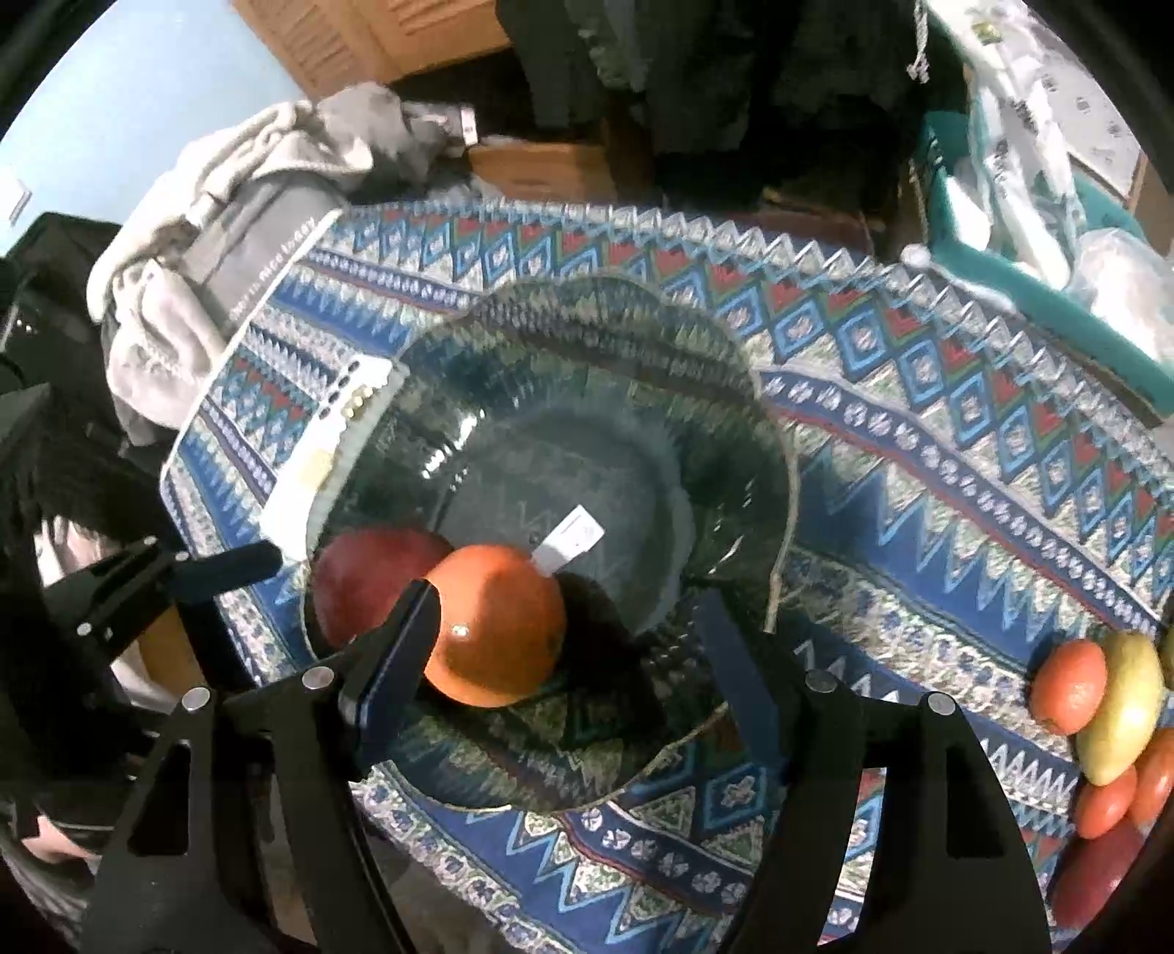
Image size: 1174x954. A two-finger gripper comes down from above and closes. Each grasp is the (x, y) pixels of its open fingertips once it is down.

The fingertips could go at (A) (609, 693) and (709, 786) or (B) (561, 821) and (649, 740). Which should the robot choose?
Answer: A

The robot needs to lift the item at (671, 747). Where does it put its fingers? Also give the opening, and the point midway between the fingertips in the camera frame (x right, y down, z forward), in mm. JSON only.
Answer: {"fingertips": [[648, 701], [701, 753]], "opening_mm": 28, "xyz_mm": [38, 89, 140]}

